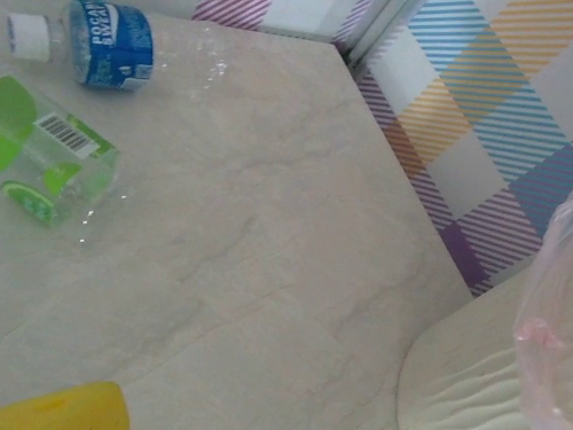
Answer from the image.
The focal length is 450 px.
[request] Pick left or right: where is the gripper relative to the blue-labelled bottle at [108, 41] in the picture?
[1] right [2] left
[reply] 1
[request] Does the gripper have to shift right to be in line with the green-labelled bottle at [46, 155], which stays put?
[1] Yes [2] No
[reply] 2
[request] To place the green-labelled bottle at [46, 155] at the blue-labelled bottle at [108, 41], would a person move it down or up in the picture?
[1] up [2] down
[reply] 1
